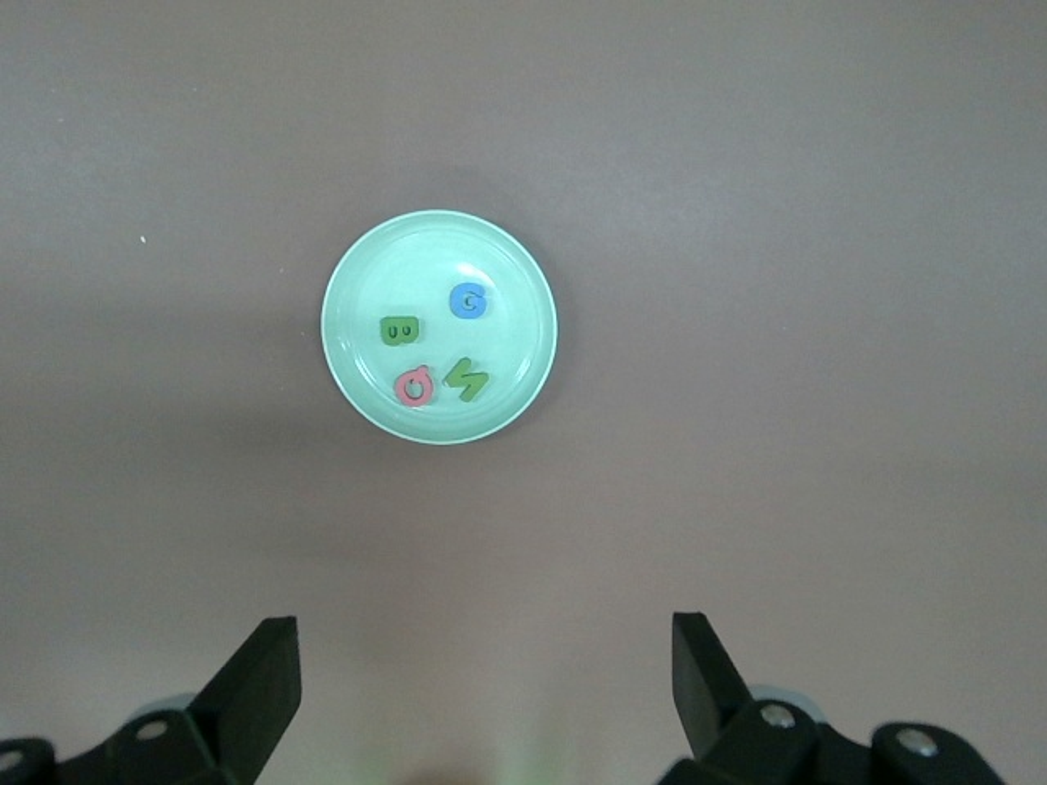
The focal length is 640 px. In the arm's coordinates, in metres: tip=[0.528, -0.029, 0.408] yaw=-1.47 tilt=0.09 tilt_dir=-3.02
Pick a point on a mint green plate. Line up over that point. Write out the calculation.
Mint green plate: at (437, 319)
Where the gripper would land: (509, 368)
Error right in the image ≈ -0.062 m
Error up in the image ≈ 0.043 m
Image right, in the arm's axes = (cos(yaw), sin(yaw)) = (cos(-1.47), sin(-1.47)) = (0.101, -0.995)
Image up, in the arm's axes = (-sin(yaw), cos(yaw)) = (0.995, 0.101)
Move = error right × image right + error up × image up = -0.062 × (0.101, -0.995) + 0.043 × (0.995, 0.101) = (0.037, 0.066) m
Target = tip + move = (0.528, -0.029) + (0.037, 0.066) = (0.565, 0.037) m
Distance to move = √(0.037² + 0.066²) = 0.076 m
Already lined up (within 0.02 m)? 0.076 ≥ 0.02, so no
